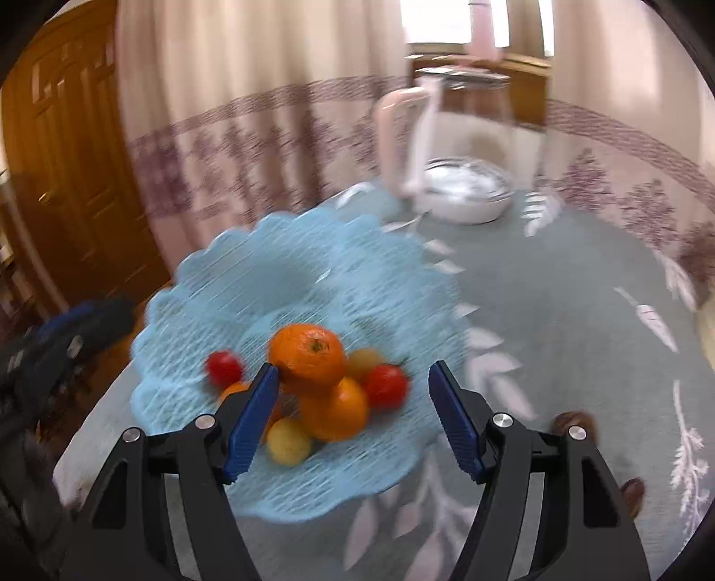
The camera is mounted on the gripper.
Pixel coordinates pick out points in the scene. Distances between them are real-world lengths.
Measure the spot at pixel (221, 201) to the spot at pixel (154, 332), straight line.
1.054 m

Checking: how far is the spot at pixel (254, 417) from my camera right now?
0.085 m

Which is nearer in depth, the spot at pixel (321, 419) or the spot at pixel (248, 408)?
the spot at pixel (248, 408)

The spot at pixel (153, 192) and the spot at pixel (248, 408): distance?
1.466 m

